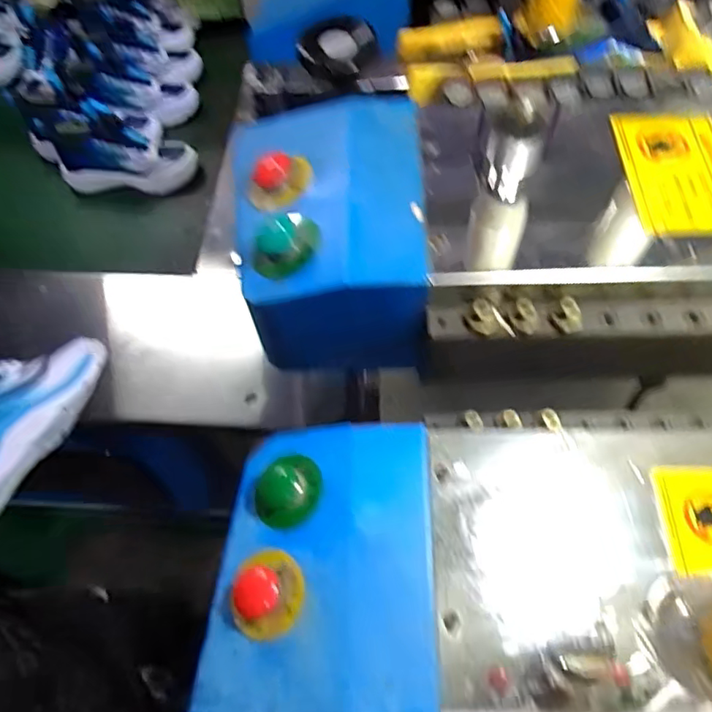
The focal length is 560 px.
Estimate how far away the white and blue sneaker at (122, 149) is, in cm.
94.4
